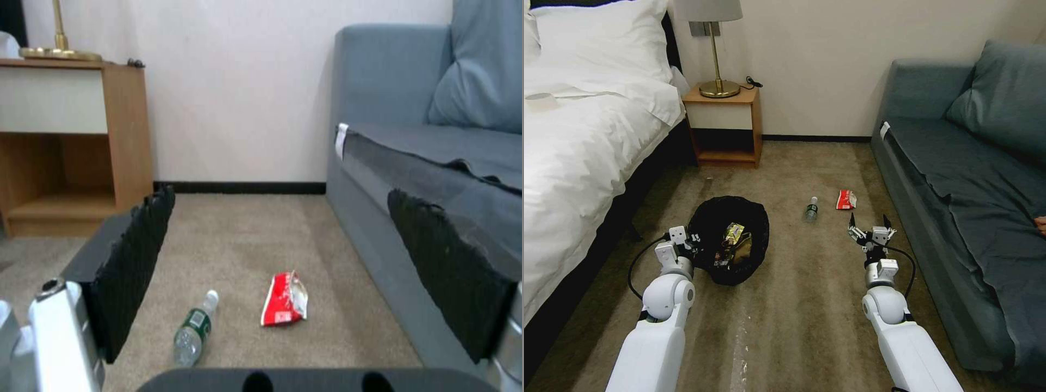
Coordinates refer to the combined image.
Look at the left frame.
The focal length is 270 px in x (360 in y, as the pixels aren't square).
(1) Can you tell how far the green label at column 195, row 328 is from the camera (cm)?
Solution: 51.0
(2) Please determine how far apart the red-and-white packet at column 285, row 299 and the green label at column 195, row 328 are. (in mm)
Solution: 244
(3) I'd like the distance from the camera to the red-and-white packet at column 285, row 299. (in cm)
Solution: 66.7
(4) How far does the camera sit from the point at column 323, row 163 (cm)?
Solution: 131.2
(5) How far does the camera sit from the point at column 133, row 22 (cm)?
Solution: 115.8
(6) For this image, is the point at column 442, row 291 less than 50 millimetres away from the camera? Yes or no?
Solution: no
